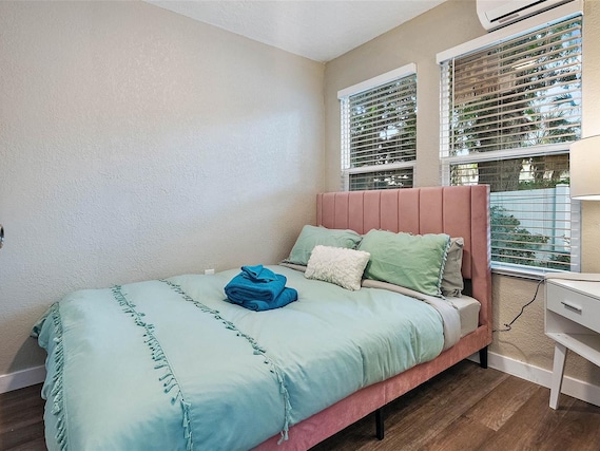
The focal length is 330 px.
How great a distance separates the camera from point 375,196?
111 inches

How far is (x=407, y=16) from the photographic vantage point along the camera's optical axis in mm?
2688

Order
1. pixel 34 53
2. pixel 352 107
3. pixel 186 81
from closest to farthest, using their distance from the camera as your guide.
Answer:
pixel 34 53 → pixel 186 81 → pixel 352 107

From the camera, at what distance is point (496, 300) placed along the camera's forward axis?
232 centimetres

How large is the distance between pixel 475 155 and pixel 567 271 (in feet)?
3.06

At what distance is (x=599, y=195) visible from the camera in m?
1.58

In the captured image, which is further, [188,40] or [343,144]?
[343,144]

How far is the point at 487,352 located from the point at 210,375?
208 centimetres

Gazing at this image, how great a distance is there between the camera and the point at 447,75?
2556 mm

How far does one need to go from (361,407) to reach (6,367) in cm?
217

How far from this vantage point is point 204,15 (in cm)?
262

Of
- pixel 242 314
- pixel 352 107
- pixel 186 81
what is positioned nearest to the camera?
pixel 242 314

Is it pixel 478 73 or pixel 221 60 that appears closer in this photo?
pixel 478 73

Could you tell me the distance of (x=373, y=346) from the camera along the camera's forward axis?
150cm

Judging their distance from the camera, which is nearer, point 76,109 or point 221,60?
point 76,109

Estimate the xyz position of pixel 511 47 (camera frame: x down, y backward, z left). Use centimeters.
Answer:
(-118, -224, -140)

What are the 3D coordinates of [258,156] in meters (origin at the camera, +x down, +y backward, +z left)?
(-0.63, -3.05, 0.38)

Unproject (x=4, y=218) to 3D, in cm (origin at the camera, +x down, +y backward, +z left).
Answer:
(-4, -200, 179)

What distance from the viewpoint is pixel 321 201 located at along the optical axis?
3373mm

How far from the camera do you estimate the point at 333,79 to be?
11.3ft

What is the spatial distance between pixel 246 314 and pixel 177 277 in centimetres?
93

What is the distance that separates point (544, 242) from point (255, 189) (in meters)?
2.19

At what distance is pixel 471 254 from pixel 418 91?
136 cm
